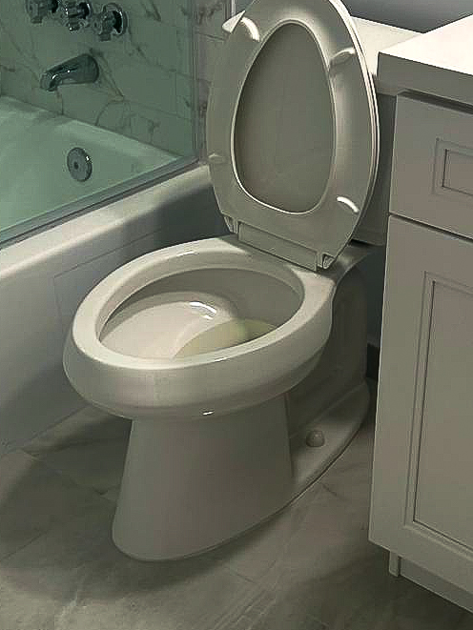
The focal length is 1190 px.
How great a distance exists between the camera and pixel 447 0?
204 centimetres

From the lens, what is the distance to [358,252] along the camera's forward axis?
6.69 feet

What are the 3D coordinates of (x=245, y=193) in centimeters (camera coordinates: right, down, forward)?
(2, -21, 208)

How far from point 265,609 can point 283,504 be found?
0.25 metres

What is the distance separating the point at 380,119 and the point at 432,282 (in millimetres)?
470

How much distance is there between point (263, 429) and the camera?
1998 millimetres

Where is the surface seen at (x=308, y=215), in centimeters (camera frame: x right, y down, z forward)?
(12, -17, 197)

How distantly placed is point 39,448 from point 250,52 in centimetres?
83

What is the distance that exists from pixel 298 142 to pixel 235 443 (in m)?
0.51

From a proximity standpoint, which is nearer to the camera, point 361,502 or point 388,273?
point 388,273

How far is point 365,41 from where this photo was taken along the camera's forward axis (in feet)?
6.51

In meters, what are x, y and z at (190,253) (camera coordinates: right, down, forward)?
(-0.08, -0.11, 2.07)

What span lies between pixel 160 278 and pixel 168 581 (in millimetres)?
510

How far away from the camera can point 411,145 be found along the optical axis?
153 centimetres

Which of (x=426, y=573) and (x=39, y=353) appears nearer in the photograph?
(x=426, y=573)

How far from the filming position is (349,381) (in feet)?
7.59

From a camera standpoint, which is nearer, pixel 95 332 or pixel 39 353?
pixel 95 332

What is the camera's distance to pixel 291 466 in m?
2.10

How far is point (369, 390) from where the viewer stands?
2.37 m

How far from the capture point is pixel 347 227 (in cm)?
193

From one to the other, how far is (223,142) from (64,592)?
2.62 feet
